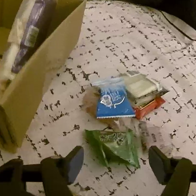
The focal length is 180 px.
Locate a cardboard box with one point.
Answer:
(61,25)

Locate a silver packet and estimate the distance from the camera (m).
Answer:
[141,87], 0.251 m

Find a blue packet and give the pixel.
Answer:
[113,101]

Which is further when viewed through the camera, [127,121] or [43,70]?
[127,121]

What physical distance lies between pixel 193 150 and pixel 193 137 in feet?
0.090

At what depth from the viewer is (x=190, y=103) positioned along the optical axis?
0.310 m

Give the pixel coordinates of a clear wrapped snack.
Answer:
(154,136)

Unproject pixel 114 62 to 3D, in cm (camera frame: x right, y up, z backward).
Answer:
(2.8, 6.2, -30.9)

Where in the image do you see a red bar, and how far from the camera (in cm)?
(149, 106), 25.6 cm

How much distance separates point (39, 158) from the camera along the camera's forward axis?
18.0cm

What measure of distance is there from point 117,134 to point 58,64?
0.112 metres

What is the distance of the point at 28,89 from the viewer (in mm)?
143

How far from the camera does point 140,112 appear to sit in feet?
0.808

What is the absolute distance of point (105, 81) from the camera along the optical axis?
0.786 ft

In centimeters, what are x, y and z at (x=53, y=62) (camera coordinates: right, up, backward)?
(-5.0, 4.0, -19.5)

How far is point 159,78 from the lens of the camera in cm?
32.4

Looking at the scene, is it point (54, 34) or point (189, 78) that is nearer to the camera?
point (54, 34)

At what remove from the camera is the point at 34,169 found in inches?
3.35

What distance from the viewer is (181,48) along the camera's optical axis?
43.1 cm

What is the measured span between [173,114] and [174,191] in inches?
9.39

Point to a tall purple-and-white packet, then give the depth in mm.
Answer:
(32, 25), 180 mm

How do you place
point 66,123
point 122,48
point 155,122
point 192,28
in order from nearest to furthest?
point 66,123 → point 155,122 → point 122,48 → point 192,28

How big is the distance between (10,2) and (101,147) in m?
0.265
